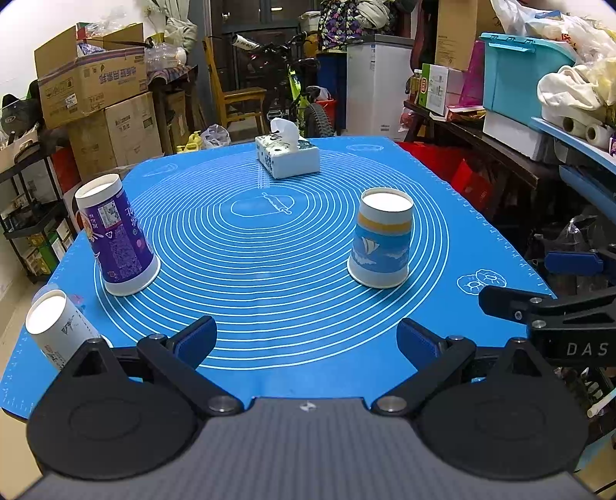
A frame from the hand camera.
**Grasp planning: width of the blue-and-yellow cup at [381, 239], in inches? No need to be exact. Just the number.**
2

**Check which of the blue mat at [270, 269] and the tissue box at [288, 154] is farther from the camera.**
tissue box

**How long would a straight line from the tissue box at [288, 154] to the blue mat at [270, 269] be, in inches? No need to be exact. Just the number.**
10

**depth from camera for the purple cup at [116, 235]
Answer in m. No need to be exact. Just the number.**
0.24

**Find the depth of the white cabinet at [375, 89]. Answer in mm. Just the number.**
1358

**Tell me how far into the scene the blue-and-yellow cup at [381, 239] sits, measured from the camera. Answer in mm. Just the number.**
254

